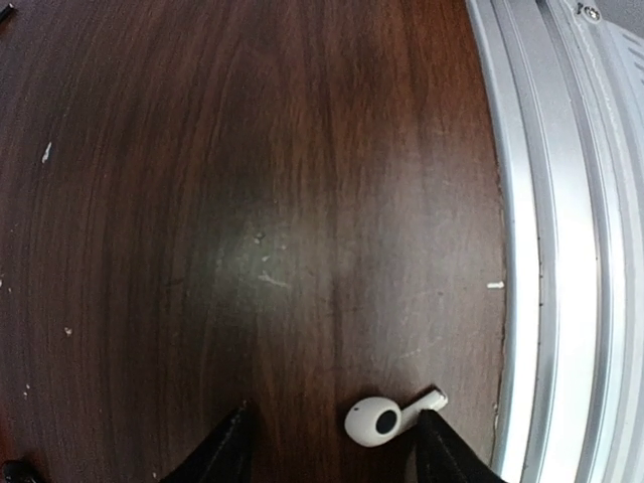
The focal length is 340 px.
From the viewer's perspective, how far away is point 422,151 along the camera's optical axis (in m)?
0.106

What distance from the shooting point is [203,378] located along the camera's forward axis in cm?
9.7

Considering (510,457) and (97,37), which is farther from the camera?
(97,37)

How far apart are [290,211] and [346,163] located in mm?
24

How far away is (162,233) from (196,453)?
0.225 ft

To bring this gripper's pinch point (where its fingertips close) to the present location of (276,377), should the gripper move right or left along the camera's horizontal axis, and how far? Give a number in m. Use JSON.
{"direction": "left", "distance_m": 0.018}

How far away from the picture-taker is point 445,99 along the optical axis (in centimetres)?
10.9

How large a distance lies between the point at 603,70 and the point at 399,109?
0.378ft

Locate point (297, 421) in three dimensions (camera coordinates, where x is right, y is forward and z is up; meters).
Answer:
(-0.010, 0.095, -0.052)

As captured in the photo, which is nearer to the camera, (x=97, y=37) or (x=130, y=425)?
(x=130, y=425)

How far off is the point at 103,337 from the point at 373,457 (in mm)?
100

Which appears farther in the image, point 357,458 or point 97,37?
point 97,37

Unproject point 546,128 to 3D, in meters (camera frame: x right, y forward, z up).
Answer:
(0.084, 0.107, 0.048)

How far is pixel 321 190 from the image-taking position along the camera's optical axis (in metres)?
0.104

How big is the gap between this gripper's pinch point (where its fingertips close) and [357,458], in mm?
15

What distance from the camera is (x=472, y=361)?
9.8 centimetres

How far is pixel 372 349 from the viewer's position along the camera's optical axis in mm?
98

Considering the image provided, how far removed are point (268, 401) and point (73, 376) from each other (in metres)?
0.076

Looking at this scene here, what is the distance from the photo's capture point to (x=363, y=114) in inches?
4.24

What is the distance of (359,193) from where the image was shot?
104 millimetres

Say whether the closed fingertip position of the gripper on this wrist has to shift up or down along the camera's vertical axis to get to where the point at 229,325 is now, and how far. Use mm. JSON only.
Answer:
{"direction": "up", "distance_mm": 31}

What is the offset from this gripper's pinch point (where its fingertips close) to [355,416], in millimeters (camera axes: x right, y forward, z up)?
(6, 0, 4)

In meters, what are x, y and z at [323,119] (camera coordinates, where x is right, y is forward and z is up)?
(-0.002, 0.107, 0.044)

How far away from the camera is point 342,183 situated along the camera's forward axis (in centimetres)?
10.4

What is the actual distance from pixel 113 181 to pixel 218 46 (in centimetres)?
6.6
